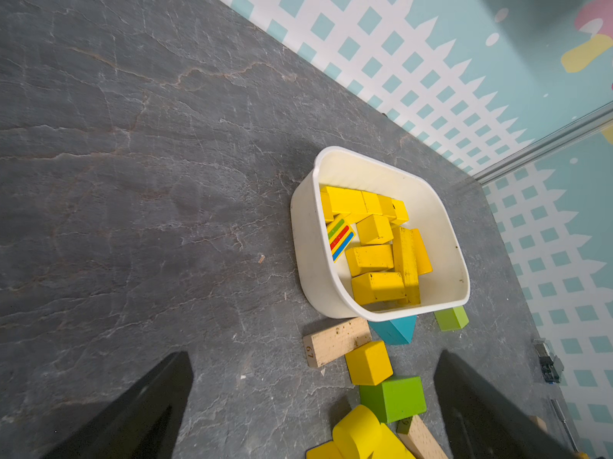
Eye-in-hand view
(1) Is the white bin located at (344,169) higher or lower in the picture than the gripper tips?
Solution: Higher.
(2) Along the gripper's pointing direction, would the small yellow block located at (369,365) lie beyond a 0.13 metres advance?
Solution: No.
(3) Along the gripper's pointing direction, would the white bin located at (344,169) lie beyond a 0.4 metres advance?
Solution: No.
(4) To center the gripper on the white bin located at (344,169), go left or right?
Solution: Right.
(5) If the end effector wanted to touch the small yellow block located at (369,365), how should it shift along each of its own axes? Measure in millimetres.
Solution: Right: 53 millimetres, down: 124 millimetres and forward: 90 millimetres.
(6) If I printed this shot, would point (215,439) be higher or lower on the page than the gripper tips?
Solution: Lower.
